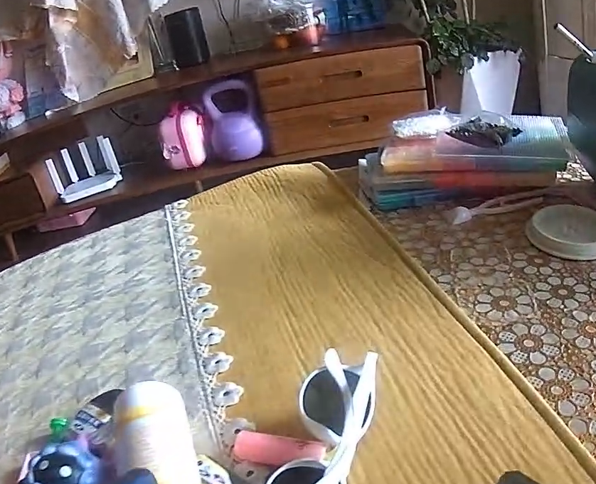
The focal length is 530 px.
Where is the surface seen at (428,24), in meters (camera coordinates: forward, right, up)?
(1.542, 0.391, 0.701)

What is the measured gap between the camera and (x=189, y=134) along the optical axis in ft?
5.516

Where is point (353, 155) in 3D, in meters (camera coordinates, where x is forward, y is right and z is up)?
(1.696, 0.175, 0.283)

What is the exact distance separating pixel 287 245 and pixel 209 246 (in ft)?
0.282

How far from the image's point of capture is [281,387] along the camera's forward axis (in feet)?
1.095

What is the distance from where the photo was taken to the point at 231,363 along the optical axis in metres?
0.363

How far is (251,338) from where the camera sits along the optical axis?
1.259 ft

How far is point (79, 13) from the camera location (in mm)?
1641

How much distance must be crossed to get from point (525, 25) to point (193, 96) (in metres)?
1.118

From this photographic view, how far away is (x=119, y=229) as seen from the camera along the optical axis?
0.624 m

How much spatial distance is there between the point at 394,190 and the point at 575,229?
181 millimetres

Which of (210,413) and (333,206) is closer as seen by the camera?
(210,413)

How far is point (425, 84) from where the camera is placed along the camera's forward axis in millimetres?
1551

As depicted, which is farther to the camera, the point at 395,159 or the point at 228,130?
the point at 228,130

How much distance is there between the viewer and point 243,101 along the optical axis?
166.9 cm

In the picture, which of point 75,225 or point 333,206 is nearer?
point 333,206

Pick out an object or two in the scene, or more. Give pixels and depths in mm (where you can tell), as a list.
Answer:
- pink tube (277,450): 269 mm
- round lid (572,233): 409 mm
- bottle (159,471)

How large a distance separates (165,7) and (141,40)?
14.2cm
